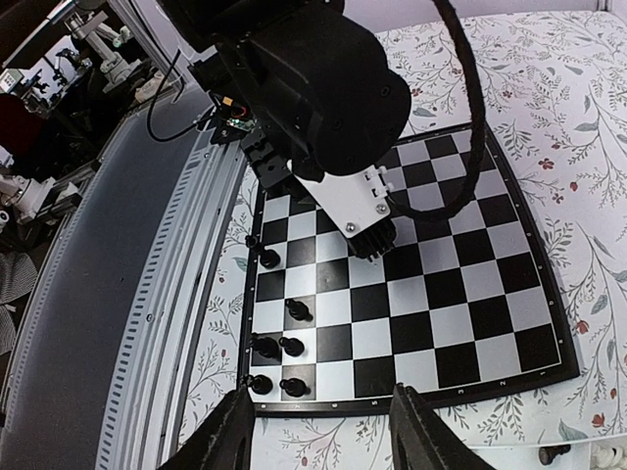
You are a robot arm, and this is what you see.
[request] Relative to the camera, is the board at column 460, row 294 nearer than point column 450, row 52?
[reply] yep
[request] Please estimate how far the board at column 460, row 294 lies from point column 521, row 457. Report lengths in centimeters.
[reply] roughly 14.0 cm
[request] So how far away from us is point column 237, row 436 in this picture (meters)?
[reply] roughly 0.082 m
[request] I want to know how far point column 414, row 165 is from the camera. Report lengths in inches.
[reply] roughly 13.0 in
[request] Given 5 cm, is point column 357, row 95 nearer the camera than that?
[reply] nope
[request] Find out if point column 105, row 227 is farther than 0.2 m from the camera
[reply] yep
